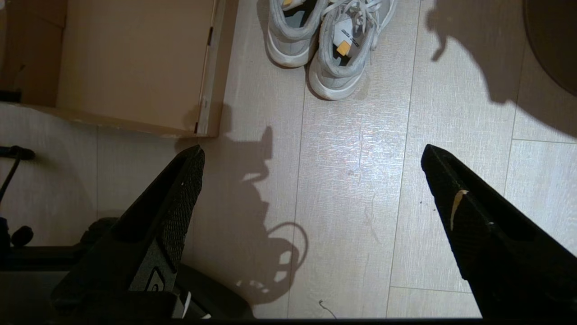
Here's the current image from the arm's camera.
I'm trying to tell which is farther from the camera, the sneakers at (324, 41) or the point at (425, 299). point at (425, 299)
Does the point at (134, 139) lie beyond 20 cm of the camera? yes
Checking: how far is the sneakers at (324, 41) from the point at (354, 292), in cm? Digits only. 47.1
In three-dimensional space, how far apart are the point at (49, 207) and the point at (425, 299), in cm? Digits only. 79.4
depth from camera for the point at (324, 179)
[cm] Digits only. 56.3
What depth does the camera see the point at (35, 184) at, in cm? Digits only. 60.1
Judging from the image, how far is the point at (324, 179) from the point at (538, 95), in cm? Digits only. 41.5
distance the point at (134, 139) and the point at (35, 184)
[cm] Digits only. 24.7
